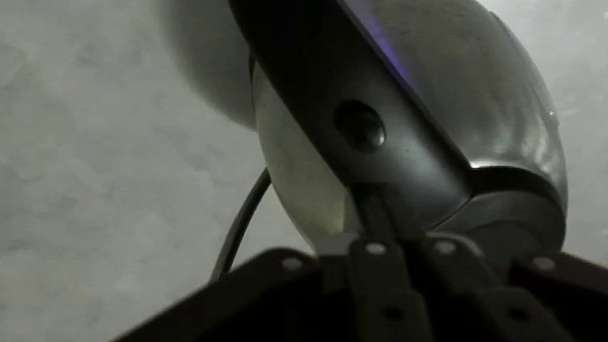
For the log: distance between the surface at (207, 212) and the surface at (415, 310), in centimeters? 40.2
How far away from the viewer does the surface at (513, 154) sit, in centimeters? 23.9
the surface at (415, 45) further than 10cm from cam yes
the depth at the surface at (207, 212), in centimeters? 49.0
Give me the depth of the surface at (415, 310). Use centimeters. 10.0
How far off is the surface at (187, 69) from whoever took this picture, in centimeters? 42.1
